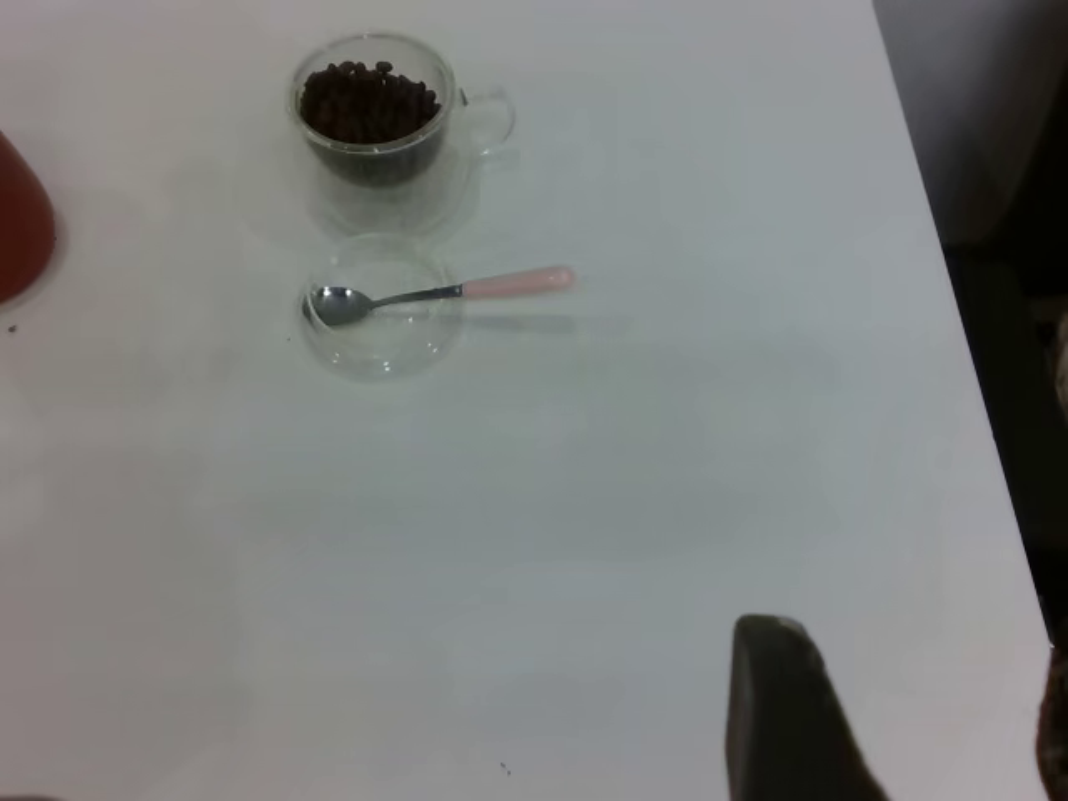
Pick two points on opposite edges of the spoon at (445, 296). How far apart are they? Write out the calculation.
Actual size ≈ 14.0 cm
Edges: (313, 307), (569, 286)
Size in the image = √((569 - 313)² + (307 - 286)²) = 257 px
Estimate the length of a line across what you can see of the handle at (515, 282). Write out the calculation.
Actual size ≈ 6.3 cm
Edges: (462, 290), (575, 275)
Size in the image = √((575 - 462)² + (290 - 275)²) = 114 px
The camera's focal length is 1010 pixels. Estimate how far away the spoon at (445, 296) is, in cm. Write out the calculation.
Depth = focal length × actual size / size in the image = 1010 × 14.0 / 257 = 55.0 cm
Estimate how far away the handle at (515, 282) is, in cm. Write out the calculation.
Depth = focal length × actual size / size in the image = 1010 × 6.3 / 114 = 55.8 cm
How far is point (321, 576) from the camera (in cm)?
48.3
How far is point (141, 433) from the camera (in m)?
0.515
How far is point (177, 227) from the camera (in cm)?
57.3
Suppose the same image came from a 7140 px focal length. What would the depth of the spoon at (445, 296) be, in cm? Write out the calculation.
Depth = focal length × actual size / size in the image = 7140 × 14.0 / 257 = 388.9 cm
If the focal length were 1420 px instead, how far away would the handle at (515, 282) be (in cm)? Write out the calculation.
Depth = focal length × actual size / size in the image = 1420 × 6.3 / 114 = 78.5 cm
